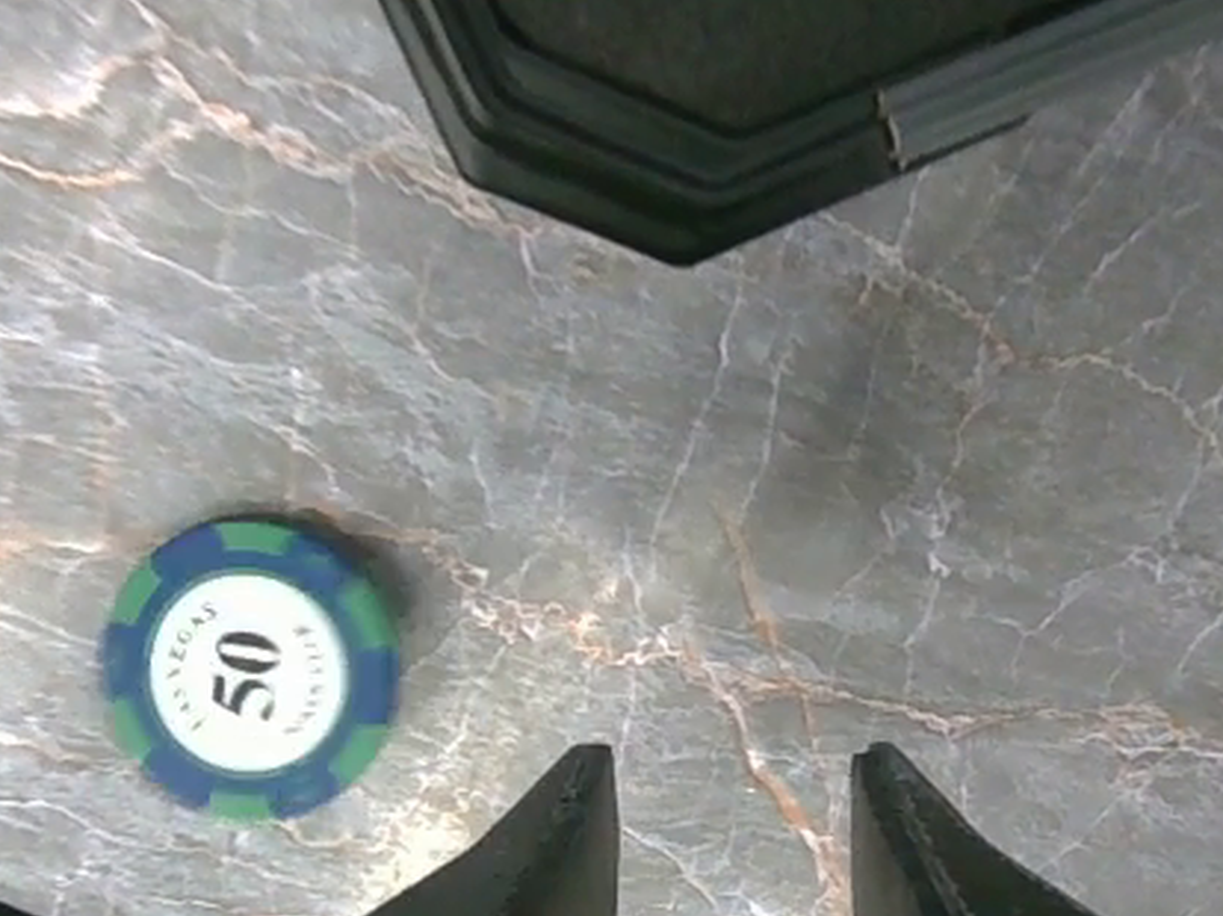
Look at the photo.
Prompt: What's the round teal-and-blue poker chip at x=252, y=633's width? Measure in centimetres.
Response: Close to 3.9 cm.

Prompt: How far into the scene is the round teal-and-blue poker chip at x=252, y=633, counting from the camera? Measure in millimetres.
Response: That's 170 mm.

